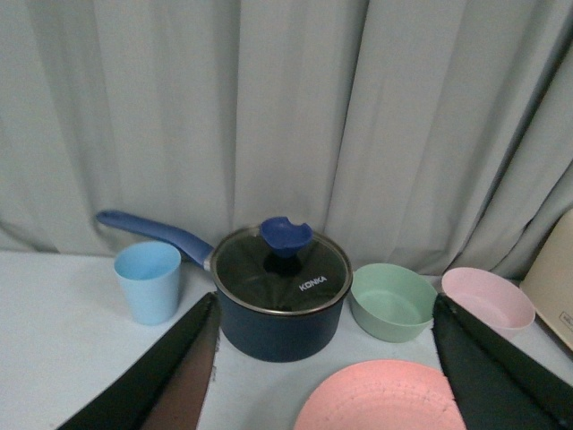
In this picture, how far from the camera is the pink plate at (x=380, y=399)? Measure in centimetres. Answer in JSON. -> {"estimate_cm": 36.9}
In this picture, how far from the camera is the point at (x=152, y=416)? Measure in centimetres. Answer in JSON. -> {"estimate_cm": 6.2}
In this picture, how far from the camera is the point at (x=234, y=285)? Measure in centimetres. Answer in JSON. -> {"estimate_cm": 38.6}
